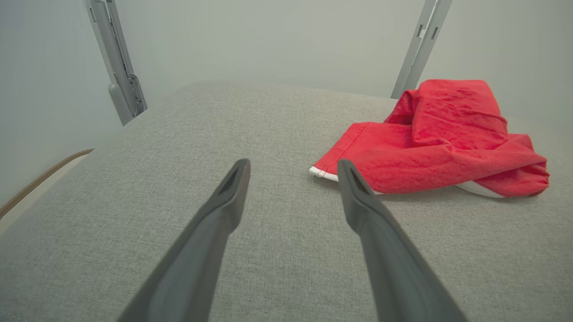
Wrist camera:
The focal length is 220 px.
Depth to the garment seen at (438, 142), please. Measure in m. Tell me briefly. 0.235 metres or so.
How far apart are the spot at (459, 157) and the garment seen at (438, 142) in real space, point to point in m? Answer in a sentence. It comes to 0.030 metres.
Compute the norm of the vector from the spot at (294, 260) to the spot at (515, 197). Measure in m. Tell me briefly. Just about 0.279 metres.
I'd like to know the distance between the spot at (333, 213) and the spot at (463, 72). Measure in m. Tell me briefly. Best guess: 0.821 metres.
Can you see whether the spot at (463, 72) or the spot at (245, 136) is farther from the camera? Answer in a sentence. The spot at (463, 72) lies farther out.
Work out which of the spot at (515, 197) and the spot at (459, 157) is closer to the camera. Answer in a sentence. The spot at (459, 157) is the nearer one.
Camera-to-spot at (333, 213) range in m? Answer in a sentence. That's 0.218 metres.
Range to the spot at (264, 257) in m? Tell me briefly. Estimated at 0.185 metres.
